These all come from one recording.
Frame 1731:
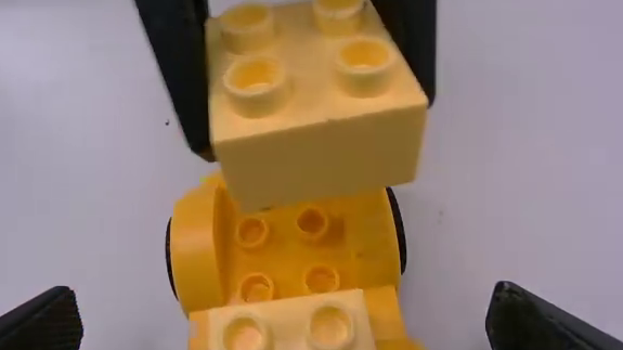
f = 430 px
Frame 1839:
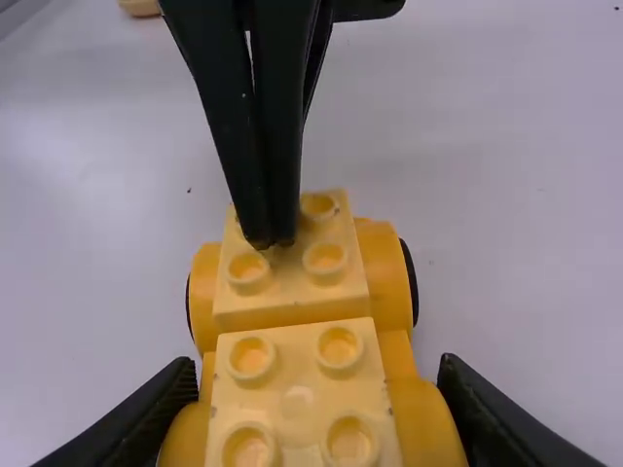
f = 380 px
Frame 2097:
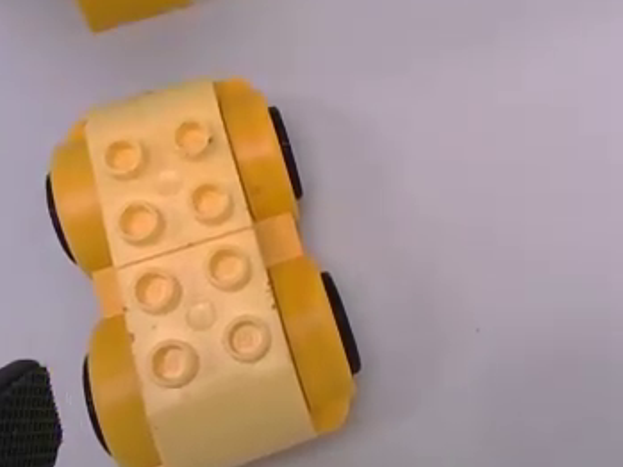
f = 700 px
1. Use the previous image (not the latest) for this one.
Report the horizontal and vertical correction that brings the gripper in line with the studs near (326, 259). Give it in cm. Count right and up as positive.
+0.2, +3.0
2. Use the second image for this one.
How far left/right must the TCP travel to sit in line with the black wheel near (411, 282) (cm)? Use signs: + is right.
+2.6
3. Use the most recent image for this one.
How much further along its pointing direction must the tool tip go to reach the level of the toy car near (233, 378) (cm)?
4.0
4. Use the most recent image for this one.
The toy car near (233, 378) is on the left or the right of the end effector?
left
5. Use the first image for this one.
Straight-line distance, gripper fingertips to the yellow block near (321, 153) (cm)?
4.6
